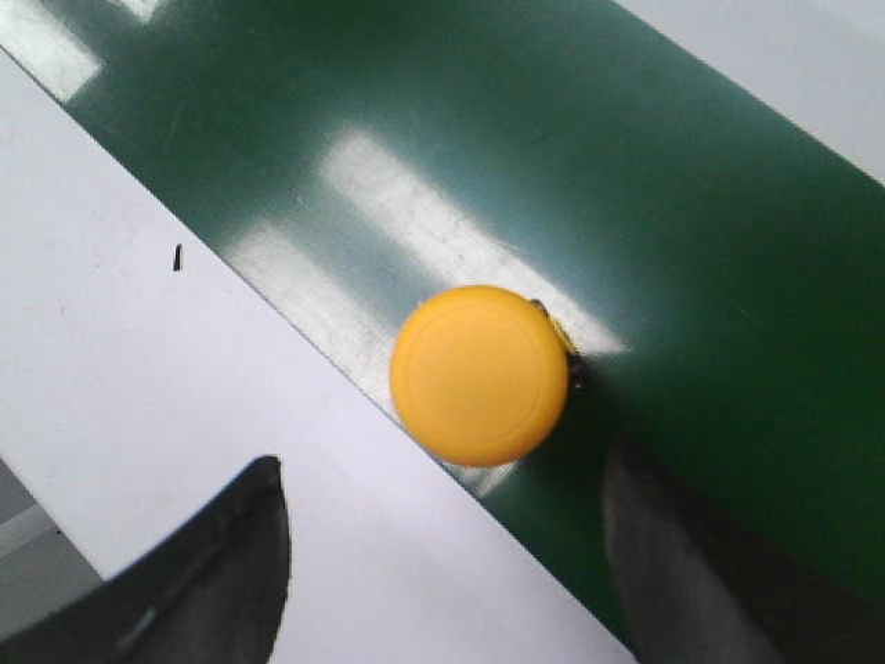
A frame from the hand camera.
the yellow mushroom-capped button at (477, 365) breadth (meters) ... 0.033
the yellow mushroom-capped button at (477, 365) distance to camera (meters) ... 0.125
